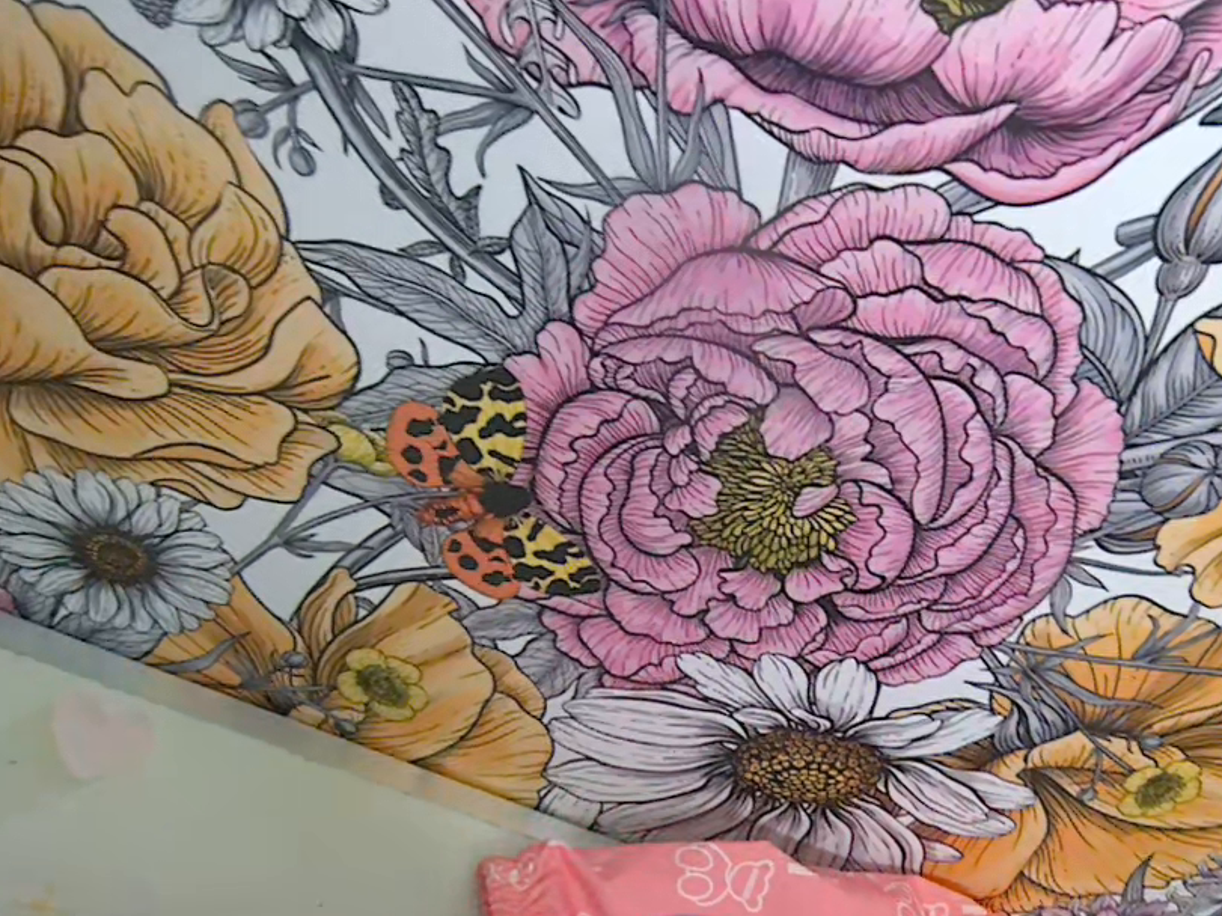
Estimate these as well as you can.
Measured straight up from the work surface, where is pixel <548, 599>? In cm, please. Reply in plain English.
Pixel <548, 599> is 17 centimeters above the work surface.

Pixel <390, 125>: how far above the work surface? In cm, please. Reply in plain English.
Relative to the work surface, the height of pixel <390, 125> is 37 centimeters.

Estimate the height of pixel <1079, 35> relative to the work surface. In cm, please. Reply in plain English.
Relative to the work surface, the height of pixel <1079, 35> is 56 centimeters.

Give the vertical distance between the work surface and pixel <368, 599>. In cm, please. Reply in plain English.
Pixel <368, 599> is 11 centimeters above the work surface.

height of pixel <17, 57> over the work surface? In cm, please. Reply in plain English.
Pixel <17, 57> is 31 centimeters above the work surface.

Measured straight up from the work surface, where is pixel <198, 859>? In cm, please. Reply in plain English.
Pixel <198, 859> is 0 centimeters above the work surface.

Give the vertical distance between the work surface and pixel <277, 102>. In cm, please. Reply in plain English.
Pixel <277, 102> is 36 centimeters above the work surface.

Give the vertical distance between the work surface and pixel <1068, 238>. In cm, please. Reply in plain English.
Measured up from the work surface, pixel <1068, 238> is at 50 centimeters.

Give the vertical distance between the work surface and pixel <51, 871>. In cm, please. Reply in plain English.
Relative to the work surface, the height of pixel <51, 871> is 0 centimeters.

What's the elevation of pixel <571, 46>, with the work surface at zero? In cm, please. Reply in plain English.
Measured up from the work surface, pixel <571, 46> is at 44 centimeters.

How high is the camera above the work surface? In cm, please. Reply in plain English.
The camera is 59 centimeters above the work surface.

